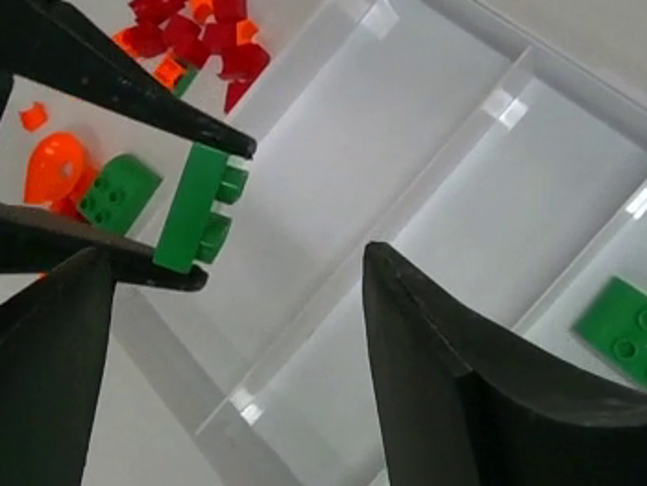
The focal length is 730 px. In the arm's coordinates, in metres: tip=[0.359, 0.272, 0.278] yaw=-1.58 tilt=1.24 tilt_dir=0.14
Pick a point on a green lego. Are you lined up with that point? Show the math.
Green lego: pixel (634, 335)
Spot straight below the gripper: (454, 352)
Gap right in the image ~ 0.080 m
Gap up in the image ~ 0.002 m
Image right, in the arm's axes = (cos(yaw), sin(yaw)) = (cos(-1.58), sin(-1.58)) = (-0.009, -1.000)
Image up, in the arm's axes = (-sin(yaw), cos(yaw)) = (1.000, -0.009)
Move = gap right * image right + gap up * image up = 0.080 * (-0.009, -1.000) + 0.002 * (1.000, -0.009) = (0.001, -0.080) m
Goal = tip + move = (0.359, 0.272) + (0.001, -0.080) = (0.360, 0.192) m
Distance to move = sqrt(0.001**2 + (-0.080)**2) = 0.080 m
Lined up (within 0.02 m)? 0.080 >= 0.02, so no
